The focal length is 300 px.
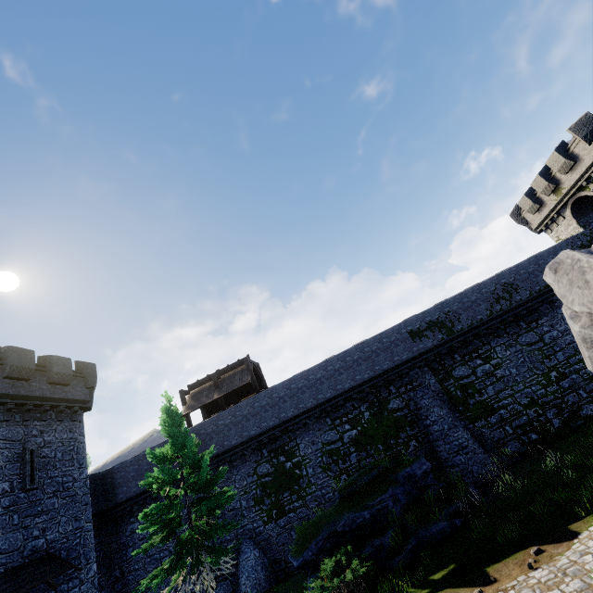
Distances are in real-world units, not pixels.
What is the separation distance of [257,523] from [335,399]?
9.40 meters

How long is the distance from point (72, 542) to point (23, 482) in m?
4.29

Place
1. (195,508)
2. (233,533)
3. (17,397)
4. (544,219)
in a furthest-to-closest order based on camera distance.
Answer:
(544,219), (233,533), (17,397), (195,508)

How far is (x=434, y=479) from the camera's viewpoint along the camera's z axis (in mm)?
16219

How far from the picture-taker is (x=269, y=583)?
17.6m

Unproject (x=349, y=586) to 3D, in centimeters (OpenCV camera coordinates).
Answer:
(190, 1037, 1059)

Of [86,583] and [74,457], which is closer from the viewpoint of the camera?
[86,583]

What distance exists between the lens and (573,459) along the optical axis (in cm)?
1400

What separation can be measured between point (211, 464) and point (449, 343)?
1881 cm

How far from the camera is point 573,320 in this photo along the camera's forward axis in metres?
3.47

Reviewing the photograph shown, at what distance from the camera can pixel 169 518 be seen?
12812mm

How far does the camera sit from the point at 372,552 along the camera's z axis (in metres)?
12.4

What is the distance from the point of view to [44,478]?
53.0ft

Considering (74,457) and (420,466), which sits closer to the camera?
(420,466)

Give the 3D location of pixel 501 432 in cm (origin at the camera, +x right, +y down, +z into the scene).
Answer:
(1273, 842, 1839)

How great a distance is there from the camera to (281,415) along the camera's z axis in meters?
21.1

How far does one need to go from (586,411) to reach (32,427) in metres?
32.5

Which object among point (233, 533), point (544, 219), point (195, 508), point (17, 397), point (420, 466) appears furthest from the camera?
point (544, 219)

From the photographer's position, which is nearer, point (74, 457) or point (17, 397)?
point (17, 397)

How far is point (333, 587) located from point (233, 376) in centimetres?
1575

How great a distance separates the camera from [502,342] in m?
20.3

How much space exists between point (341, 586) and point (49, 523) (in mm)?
15225

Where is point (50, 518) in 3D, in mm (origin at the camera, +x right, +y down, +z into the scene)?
(-12899, 11636, 15547)
